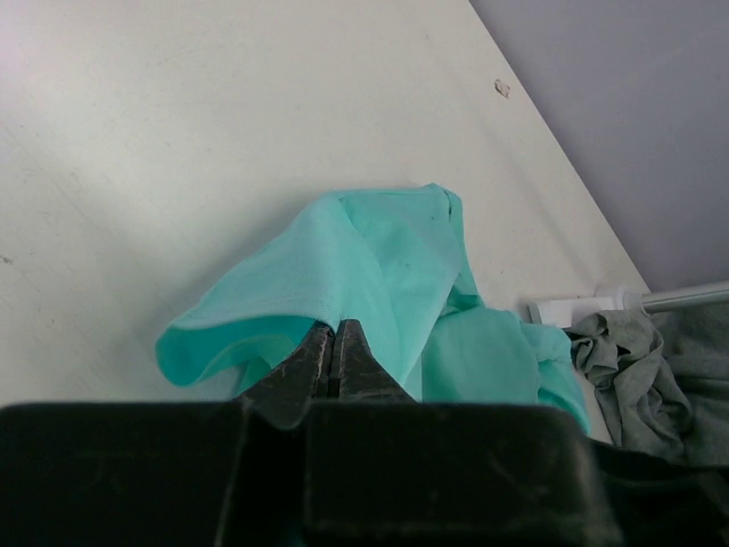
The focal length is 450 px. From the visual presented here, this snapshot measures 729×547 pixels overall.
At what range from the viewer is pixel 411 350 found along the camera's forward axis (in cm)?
24.5

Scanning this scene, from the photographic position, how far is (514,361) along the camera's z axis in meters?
0.347

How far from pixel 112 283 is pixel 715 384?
1.982 feet

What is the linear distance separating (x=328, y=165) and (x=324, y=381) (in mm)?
273

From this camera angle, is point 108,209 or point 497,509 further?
point 108,209

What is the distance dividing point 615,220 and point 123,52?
2.043ft

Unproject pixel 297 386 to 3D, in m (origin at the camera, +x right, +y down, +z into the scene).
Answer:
(-0.012, 0.022, 0.089)

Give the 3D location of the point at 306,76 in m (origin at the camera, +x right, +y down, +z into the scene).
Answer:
(-0.039, -0.160, 0.355)

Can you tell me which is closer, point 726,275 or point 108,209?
point 108,209

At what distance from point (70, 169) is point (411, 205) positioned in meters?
0.212

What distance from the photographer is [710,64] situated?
47.2 cm

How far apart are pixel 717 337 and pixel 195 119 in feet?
2.072

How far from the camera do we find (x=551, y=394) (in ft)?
1.227

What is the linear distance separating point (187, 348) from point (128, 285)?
2.12 inches

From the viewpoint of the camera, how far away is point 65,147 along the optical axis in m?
0.237

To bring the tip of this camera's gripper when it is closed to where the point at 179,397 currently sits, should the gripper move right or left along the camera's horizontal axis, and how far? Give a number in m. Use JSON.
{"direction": "left", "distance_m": 0.089}

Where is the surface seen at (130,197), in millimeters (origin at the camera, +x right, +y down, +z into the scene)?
(-128, -45, 251)

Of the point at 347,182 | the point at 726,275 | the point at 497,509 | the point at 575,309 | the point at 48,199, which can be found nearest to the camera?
the point at 497,509

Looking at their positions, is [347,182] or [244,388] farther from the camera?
[347,182]

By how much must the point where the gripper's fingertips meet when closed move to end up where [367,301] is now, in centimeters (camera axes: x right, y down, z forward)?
(1.1, -0.5, 7.9)

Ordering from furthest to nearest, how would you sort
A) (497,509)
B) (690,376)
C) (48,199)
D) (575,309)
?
(690,376), (575,309), (48,199), (497,509)

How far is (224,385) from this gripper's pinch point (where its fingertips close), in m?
0.132

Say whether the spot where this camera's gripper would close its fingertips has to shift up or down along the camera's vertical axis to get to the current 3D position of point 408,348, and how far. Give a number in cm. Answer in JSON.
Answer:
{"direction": "down", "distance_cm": 2.2}

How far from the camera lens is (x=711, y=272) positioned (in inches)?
23.72

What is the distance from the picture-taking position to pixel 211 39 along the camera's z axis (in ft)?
1.017

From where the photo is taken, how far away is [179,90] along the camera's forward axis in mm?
286

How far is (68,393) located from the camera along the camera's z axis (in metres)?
0.211
